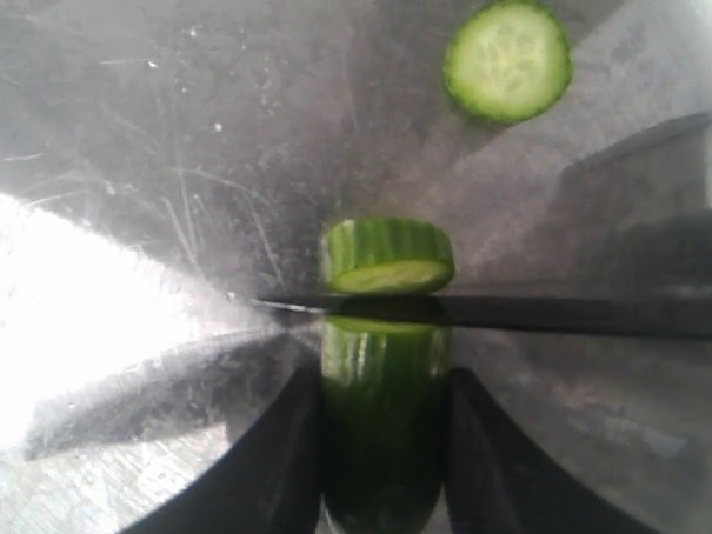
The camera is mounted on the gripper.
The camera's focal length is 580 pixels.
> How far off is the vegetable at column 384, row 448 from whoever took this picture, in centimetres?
10.0 centimeters
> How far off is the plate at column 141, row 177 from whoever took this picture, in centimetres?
11.4 centimeters
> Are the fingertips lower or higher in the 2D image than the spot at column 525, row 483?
higher
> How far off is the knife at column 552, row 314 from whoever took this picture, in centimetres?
12.8 centimeters
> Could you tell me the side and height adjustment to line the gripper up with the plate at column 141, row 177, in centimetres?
4.7 centimeters to the left, then 4.6 centimeters up
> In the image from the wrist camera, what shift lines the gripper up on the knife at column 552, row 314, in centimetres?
3.7 centimeters to the right, then 1.5 centimeters up
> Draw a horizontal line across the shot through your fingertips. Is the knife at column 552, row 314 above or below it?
above
